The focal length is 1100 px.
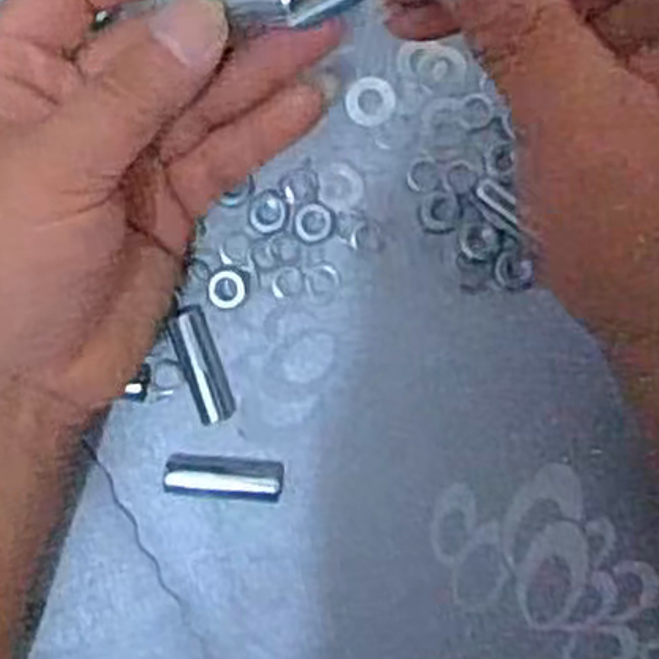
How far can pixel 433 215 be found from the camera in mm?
377

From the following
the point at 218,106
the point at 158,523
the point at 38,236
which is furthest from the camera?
the point at 158,523

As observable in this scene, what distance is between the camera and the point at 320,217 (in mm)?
375

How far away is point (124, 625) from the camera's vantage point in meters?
0.369

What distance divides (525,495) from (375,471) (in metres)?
0.051

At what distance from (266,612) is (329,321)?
0.101 meters

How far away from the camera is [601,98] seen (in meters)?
0.265

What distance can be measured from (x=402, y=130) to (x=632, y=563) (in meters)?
0.163

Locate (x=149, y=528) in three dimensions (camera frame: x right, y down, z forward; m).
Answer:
(-0.061, 0.068, 0.369)

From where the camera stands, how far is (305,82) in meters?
0.319

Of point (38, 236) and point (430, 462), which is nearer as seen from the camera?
point (38, 236)

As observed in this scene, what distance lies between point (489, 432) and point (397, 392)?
33 millimetres

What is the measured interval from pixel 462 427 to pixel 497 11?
0.156m

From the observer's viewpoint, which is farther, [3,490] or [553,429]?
[553,429]

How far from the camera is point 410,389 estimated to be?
376 millimetres

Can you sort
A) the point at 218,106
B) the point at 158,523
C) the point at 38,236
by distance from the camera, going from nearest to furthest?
1. the point at 38,236
2. the point at 218,106
3. the point at 158,523

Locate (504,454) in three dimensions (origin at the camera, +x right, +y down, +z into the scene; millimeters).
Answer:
(58, 42, 376)

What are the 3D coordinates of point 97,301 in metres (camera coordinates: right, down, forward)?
(-0.064, -0.008, 0.298)

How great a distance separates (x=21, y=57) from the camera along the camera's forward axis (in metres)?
0.298

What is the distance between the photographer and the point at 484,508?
14.83 inches

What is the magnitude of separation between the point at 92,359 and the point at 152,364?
0.220 feet

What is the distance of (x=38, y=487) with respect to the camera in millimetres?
312

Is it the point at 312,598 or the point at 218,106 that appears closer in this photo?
the point at 218,106
